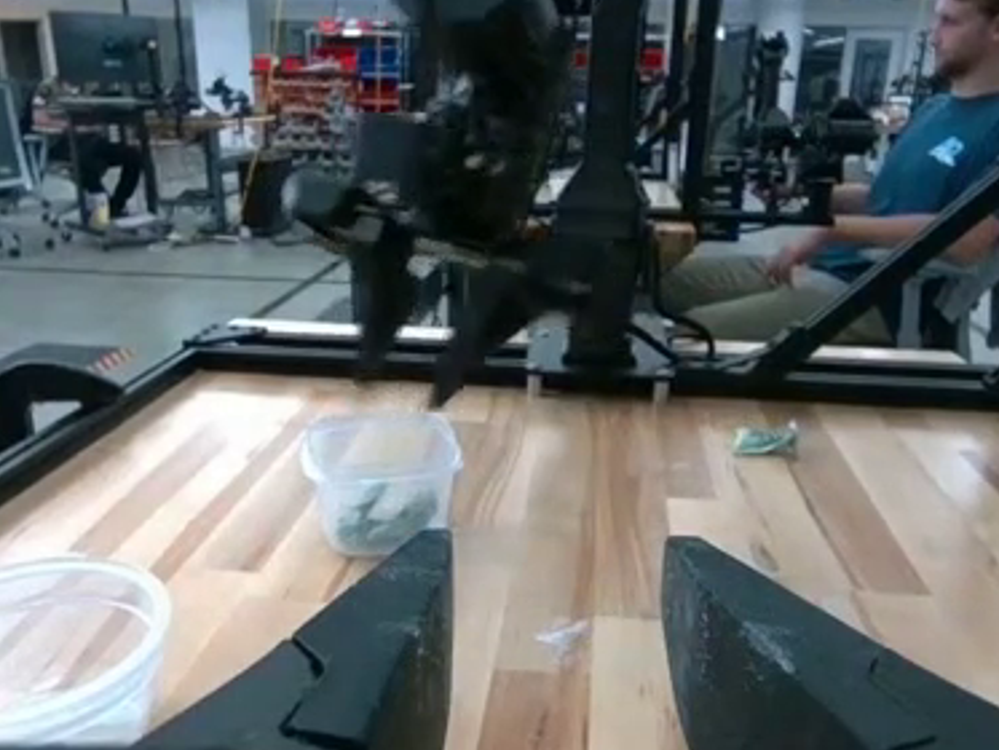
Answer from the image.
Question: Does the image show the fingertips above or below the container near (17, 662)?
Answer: Above.

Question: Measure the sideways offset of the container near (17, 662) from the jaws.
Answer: Left 0.224 m.

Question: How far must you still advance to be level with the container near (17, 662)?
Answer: 0.231 m.

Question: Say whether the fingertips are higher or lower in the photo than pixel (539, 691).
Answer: Higher.

